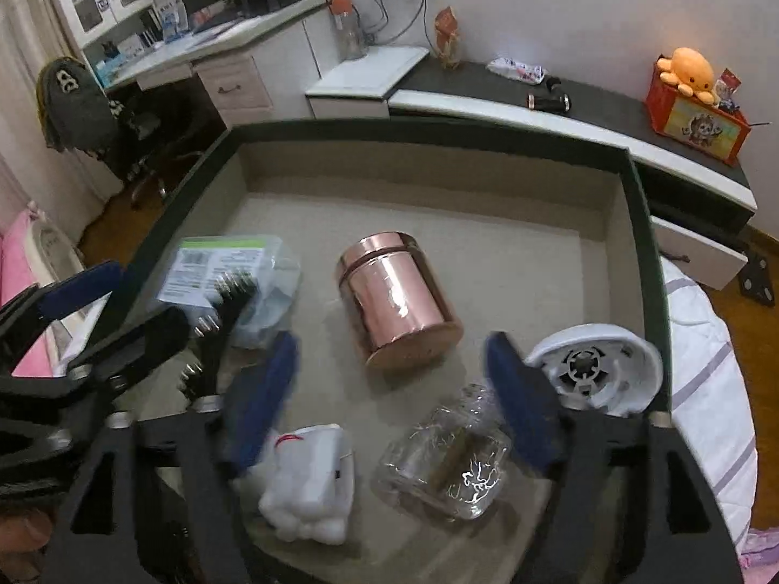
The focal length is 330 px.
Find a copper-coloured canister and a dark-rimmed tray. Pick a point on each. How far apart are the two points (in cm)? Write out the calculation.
Copper-coloured canister: pixel (396, 296), depth ≈ 13.2 cm
Dark-rimmed tray: pixel (645, 261), depth ≈ 11.7 cm
Difference in the image plane ≈ 11.3 cm
Depth difference = 13.2 - 11.7 = 1.5 cm
Total distance = √(difference in the image plane² + depth difference²) = √(11.3² + 1.5²) = 11.4 cm
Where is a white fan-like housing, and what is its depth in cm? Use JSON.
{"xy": [596, 369], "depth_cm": 10.3}
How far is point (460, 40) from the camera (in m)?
0.985
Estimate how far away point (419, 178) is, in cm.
21.6
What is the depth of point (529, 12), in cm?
78.5
